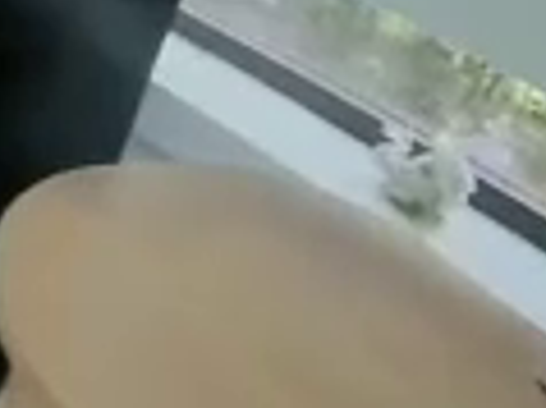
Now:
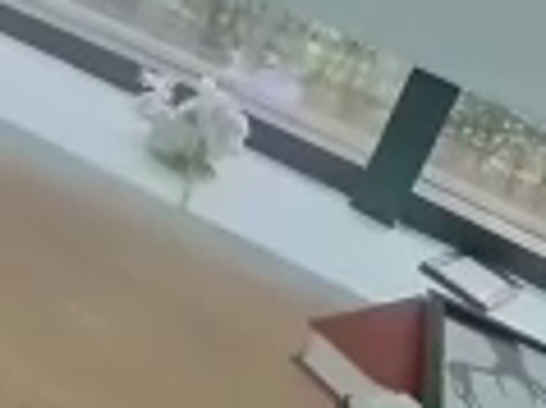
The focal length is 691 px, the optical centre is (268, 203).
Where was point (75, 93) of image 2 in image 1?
[321, 139]
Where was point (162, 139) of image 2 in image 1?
[399, 187]
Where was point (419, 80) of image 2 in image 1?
out of view
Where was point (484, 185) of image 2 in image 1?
out of view
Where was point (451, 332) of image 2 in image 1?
out of view
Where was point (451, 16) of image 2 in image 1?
out of view
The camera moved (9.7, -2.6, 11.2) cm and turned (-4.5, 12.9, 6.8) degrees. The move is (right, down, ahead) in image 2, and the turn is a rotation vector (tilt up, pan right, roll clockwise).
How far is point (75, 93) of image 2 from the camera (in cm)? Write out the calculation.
Same point in image 1: (321, 139)
Lens distortion: small
Corrected for the turn = (321, 139) rotated by (4.5, -12.9, -6.8) degrees = (153, 86)
Parallax in x = 153 - 75 = 78 px
Pixels from centre = 153 - 268 = -115 px
Depth = (focal length · move right - pixels from centre · move ahead) / parallax = (691 · 9.7 - (-115) · 11.2) / 78 = (6702.7 - (-1288)) / 78 = 7990.7 / 78 = 102.4 cm
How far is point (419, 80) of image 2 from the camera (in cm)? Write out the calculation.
Same point in image 1: out of view, so can't triangulate
Depth by eye ≈ 94.3 cm
